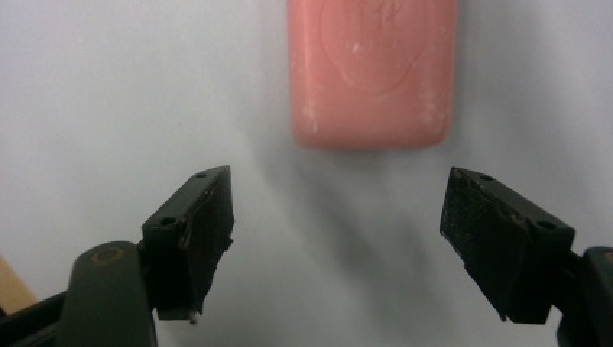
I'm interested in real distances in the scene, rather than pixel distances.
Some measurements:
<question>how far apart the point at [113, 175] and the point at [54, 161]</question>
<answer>Around 0.028 m.</answer>
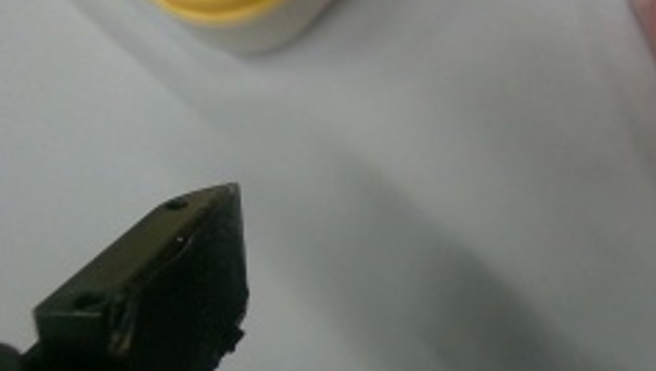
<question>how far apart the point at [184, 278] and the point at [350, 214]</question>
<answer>Around 0.083 m.</answer>
